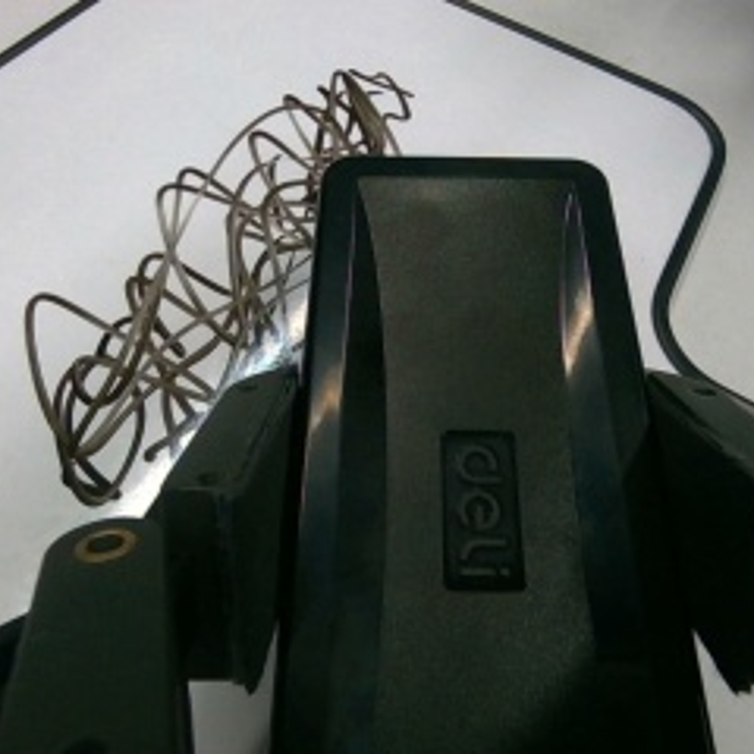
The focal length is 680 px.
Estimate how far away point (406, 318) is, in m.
0.089
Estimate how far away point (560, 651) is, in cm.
7.0
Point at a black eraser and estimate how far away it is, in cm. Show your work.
Pixel: (466, 457)
Opposite edges: (305, 453), (648, 457)
Span in pixels = sqrt((648 - 305)^2 + (457 - 453)^2) = 343 px
Actual span: about 4.0 cm
Distance from the camera = focal length * actual span / span in pixels = 680 * 4.0 / 343 = 7.9 cm
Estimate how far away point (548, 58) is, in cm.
18.5
